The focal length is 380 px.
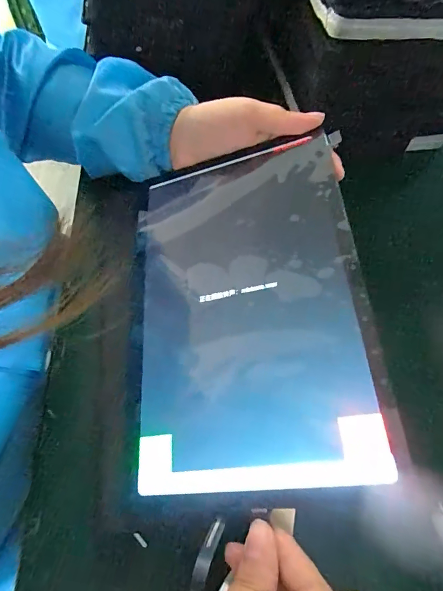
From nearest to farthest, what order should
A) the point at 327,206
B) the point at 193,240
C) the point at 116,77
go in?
the point at 327,206, the point at 193,240, the point at 116,77

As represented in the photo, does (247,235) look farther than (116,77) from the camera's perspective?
No

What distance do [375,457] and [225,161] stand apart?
0.736ft

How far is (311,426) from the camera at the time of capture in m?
0.199

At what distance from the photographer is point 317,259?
0.232 meters

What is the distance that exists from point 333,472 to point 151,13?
389 millimetres

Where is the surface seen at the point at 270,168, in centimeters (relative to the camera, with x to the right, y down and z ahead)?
(3.6, -9.4, 27.6)

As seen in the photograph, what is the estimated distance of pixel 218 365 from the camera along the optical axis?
0.231m

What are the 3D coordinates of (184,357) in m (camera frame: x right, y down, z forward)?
(-0.024, 0.040, 0.242)

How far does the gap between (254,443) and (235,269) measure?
10.7 centimetres

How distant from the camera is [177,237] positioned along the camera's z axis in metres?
0.280

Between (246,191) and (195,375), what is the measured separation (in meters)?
0.137

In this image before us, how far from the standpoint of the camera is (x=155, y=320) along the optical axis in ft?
0.840

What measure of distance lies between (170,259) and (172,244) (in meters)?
0.014

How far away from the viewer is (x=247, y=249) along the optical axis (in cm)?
25.4

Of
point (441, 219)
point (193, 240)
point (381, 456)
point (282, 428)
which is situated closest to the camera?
point (381, 456)

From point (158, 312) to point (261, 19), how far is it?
0.272 m

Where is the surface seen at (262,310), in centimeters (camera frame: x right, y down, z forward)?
(2.5, 0.9, 23.4)

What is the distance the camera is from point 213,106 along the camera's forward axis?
10.92 inches

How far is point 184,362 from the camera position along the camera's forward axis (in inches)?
9.51

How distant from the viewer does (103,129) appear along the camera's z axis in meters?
0.299

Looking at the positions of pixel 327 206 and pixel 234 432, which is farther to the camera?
pixel 327 206

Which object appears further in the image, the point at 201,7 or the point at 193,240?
the point at 201,7
